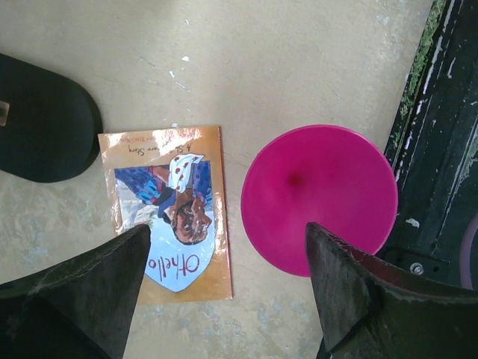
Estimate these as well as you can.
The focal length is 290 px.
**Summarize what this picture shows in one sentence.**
A dark two-fingered gripper is above a pale, worn surface holding an orange-tan book with an illustrated cover, a bright pink round item and a black rounded object.

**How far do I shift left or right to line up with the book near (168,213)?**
74 mm left

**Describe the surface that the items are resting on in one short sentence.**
The items rest on a worn, beige surface with small pale marks.

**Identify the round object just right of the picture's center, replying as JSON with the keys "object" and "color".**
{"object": "round dish-like item", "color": "bright pink"}

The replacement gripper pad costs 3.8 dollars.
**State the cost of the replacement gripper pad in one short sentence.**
The replacement gripper pad costs 3.8 dollars.

